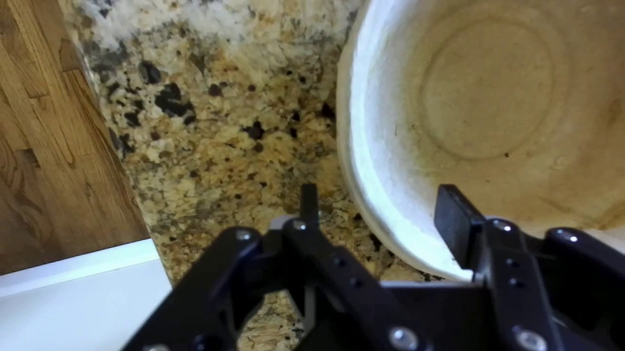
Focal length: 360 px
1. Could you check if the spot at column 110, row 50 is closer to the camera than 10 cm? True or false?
False
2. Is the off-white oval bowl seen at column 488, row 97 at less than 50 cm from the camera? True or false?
True
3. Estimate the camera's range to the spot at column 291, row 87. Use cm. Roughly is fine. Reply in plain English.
The depth is 21 cm.
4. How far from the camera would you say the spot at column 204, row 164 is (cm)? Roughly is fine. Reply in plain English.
Approximately 22 cm.
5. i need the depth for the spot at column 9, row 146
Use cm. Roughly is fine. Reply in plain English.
Roughly 109 cm from the viewpoint.
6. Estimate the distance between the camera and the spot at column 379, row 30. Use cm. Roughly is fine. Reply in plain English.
Somewhere near 16 cm.
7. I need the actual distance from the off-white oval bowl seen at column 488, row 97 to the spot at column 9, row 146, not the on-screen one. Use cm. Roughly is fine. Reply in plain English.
My estimate is 135 cm.
